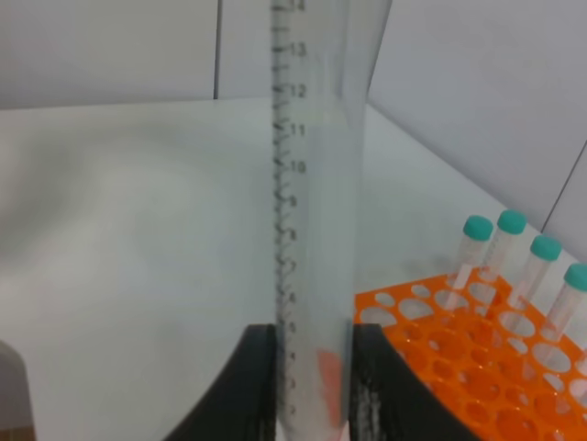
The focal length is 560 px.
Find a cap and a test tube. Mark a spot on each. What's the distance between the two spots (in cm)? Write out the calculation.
Cap: at (478, 229), depth ≈ 44.1 cm
Test tube: at (545, 250), depth ≈ 43.6 cm
Gap in the image plane ≈ 5.2 cm
Depth gap = 44.1 - 43.6 = 0.5 cm
Distance = √(gap in the image plane² + depth gap²) = √(5.2² + 0.5²) = 5.2 cm
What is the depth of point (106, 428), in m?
0.377
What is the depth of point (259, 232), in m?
0.586
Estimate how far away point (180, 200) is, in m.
0.611
